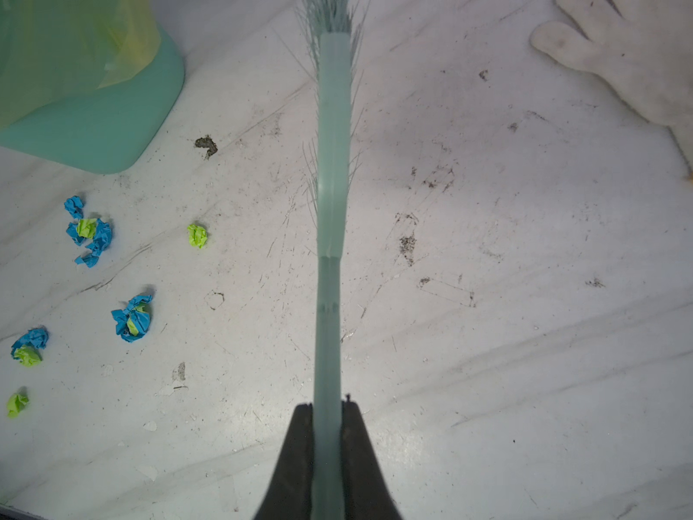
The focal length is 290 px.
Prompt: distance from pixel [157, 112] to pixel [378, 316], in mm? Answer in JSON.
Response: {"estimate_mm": 331}

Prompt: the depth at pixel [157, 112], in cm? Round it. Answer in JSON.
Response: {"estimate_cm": 32}

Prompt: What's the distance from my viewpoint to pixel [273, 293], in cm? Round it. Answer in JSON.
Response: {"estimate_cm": 31}

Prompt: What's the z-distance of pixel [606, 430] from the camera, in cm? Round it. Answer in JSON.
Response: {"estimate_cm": 26}

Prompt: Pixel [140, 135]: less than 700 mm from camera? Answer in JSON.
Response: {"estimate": true}

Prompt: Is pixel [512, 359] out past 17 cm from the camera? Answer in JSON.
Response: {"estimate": true}

